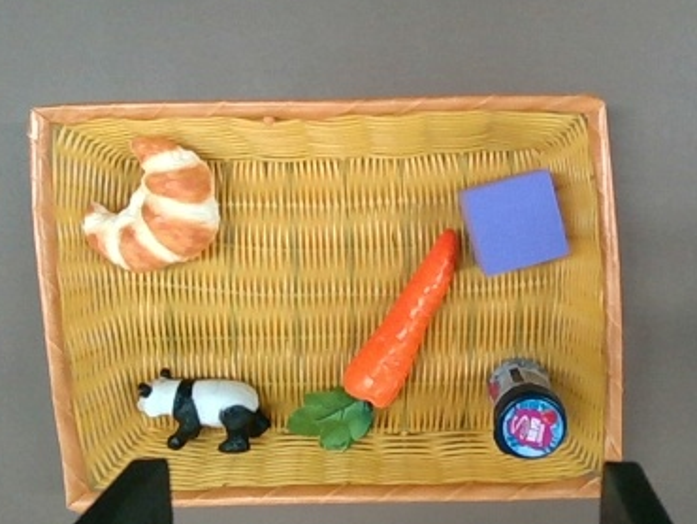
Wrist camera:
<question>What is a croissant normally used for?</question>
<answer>Eating, often at breakfast</answer>
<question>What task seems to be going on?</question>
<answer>Possibly picking or placing objects</answer>
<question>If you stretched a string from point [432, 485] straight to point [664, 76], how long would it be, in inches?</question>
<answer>14 in.</answer>
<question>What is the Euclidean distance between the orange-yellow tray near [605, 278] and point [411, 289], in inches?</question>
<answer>5 in.</answer>
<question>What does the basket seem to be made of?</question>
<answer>Woven wicker or a similar material</answer>
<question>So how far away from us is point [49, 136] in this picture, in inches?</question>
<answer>21 in.</answer>
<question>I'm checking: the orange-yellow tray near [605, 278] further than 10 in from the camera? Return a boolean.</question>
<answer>True</answer>
